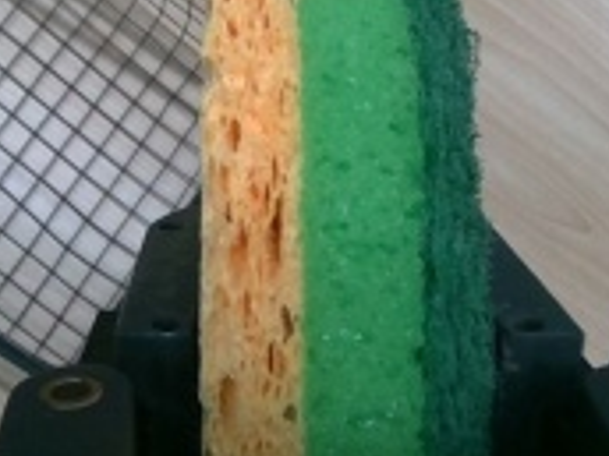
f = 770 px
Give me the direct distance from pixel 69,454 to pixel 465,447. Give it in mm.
Approximately 33 millimeters.
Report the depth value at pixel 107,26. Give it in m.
Approximately 0.320 meters.
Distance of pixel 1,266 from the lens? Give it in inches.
Approximately 11.6 inches.
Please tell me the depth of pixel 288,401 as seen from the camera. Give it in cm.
Approximately 6.5 centimeters.
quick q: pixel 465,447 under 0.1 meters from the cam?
Yep.
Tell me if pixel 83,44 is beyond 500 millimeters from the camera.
Nope.
